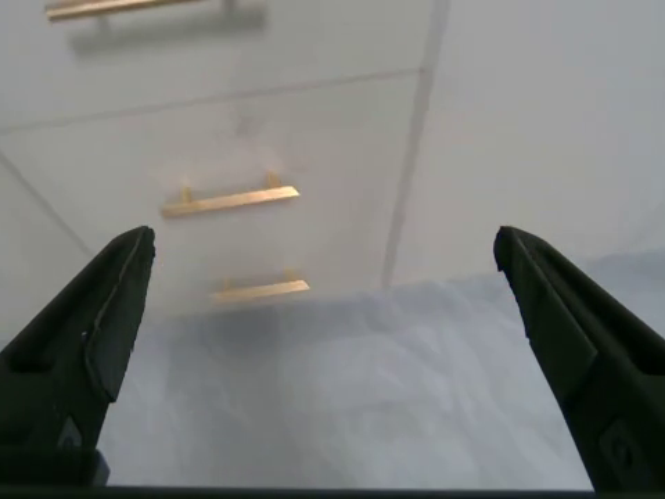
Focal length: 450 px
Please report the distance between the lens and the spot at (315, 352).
Approximately 861 mm.
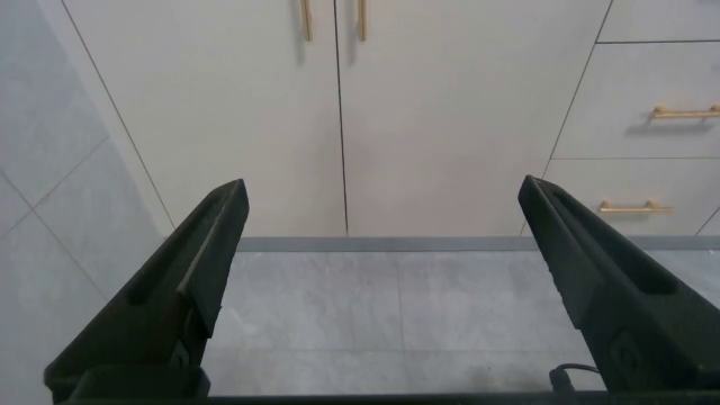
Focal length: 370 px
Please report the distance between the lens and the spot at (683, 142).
Approximately 725 mm.
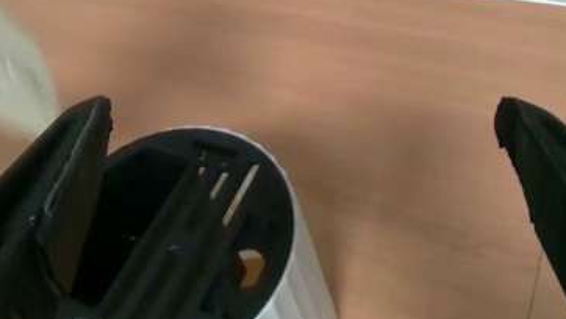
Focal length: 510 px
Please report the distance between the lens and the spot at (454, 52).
Approximately 597 mm.
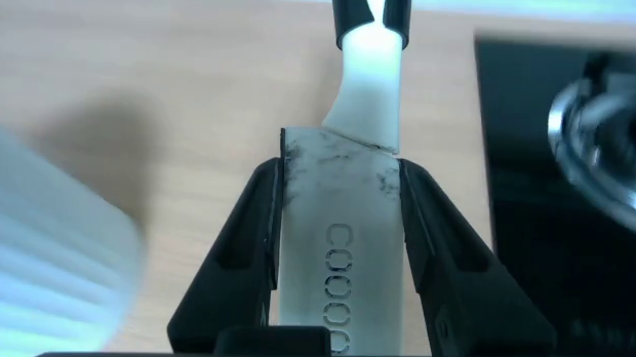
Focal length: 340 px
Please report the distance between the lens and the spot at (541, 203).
Approximately 357 mm.
